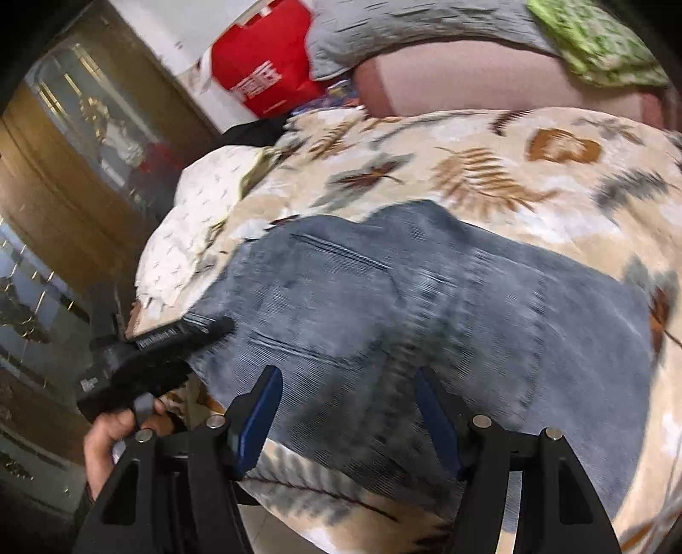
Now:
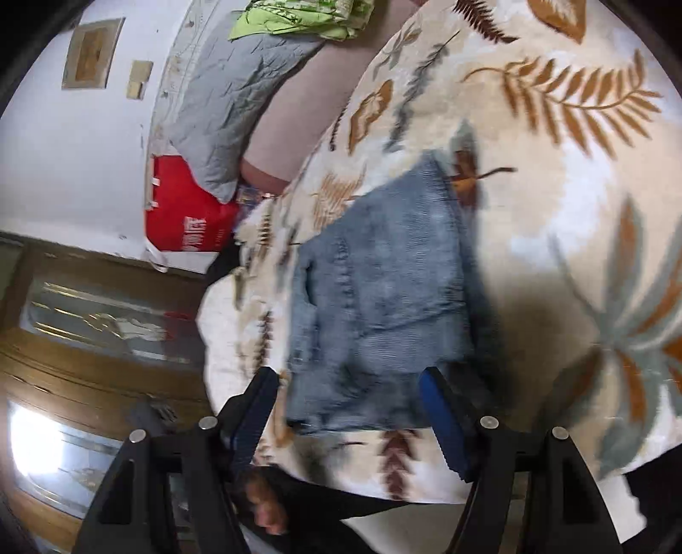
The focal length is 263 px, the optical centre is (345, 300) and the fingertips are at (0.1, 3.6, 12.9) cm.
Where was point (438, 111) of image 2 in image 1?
[654, 235]
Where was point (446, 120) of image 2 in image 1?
[658, 251]
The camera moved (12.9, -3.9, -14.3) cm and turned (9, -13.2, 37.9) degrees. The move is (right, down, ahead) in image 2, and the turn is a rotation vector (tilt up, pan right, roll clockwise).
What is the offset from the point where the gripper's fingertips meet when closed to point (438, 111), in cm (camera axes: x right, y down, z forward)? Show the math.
Match in image 1: (654, 235)
Lens distortion: too large to triangulate
Depth ≈ 21.1 cm
Right of the camera ≈ 9.9 cm
Down from the camera ≈ -19.9 cm
From the fingertips = (right, down, depth) − fingertips = (9.9, -19.9, 21.1) − (0.1, 3.6, 12.9) = (9.8, -23.5, 8.2) cm
Would the fingertips close on that exact spot? no
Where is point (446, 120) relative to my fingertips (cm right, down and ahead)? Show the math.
Match in image 1: (658, 251)
Lens distortion: too large to triangulate
Depth ≈ 20.3 cm
Right of the camera ≈ 10.1 cm
Down from the camera ≈ -18.0 cm
From the fingertips = (right, down, depth) − fingertips = (10.1, -18.0, 20.3) − (0.1, 3.6, 12.9) = (10.0, -21.6, 7.4) cm
Would the fingertips close on that exact spot? no
